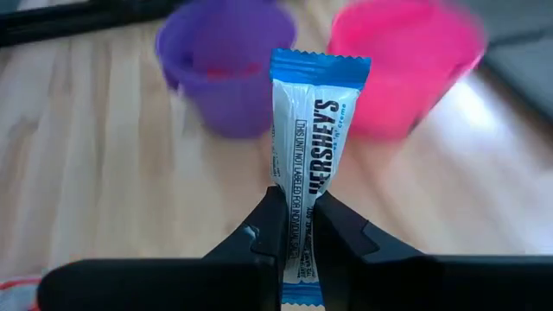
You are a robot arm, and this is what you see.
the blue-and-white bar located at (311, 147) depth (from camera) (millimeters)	93
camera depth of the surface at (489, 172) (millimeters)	318
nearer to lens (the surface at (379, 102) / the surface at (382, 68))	surface at (379, 102)
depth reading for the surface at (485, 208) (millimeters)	294
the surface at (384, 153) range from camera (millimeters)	336
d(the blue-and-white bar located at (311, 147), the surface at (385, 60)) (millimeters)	337
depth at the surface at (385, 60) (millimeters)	375
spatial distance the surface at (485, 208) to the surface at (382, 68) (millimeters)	210
